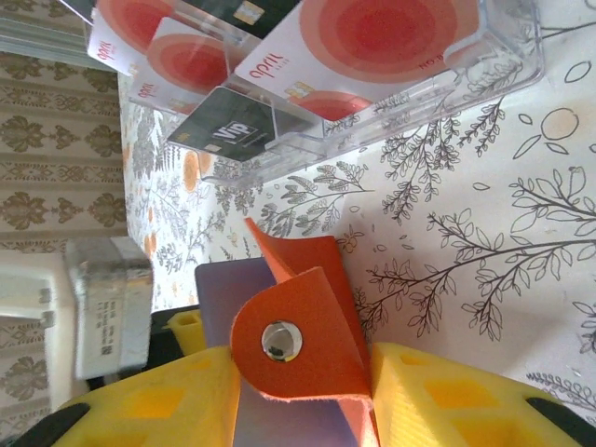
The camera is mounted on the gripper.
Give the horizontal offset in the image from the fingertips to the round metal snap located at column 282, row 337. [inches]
Left by 0.2 in.
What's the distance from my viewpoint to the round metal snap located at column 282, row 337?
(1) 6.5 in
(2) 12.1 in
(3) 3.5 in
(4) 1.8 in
(3)
